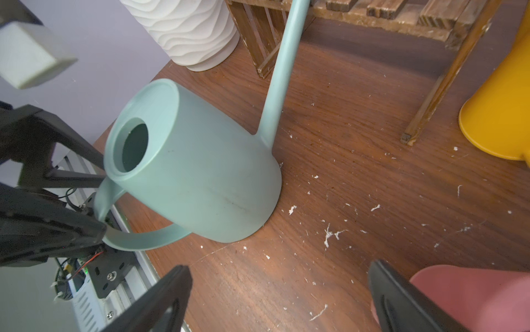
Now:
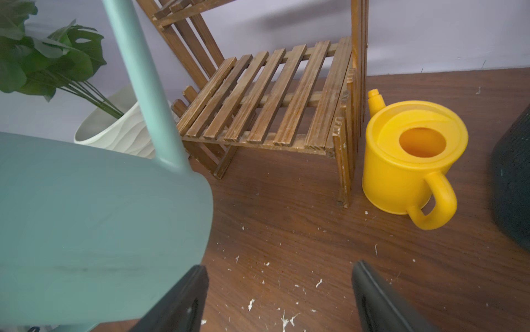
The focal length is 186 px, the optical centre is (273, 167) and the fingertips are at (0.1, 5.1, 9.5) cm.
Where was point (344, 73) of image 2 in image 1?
out of view
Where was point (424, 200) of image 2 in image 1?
out of view
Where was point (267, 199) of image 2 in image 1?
[324, 112]
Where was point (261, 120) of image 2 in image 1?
out of view
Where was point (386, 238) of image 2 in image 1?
[476, 181]
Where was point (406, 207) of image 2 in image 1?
[524, 151]
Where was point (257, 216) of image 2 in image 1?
[309, 127]
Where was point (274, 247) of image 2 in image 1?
[326, 162]
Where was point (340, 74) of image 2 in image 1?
out of view
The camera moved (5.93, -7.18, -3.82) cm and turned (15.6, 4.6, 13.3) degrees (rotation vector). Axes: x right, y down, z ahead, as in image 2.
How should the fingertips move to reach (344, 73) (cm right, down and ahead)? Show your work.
Same point in image 1: out of view, so can't triangulate
Depth by eye ≈ 24.7 cm
Right of the camera ≈ 9.4 cm
Down from the camera ≈ -11.6 cm
From the fingertips = (right, down, depth) − fingertips = (9.4, -11.6, 24.7) − (0.1, 5.1, 9.5) = (9.3, -16.7, 15.2) cm
Between the fingers? no
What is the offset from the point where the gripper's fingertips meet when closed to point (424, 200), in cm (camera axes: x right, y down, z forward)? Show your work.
Same point in image 1: out of view, so can't triangulate
Depth by eye ≈ 23.8 cm
Right of the camera ≈ 19.3 cm
Down from the camera ≈ 4.0 cm
From the fingertips = (right, down, depth) − fingertips = (19.3, 4.0, 23.8) − (0.1, 5.1, 9.5) = (19.2, -1.1, 14.3) cm
Between the fingers? no
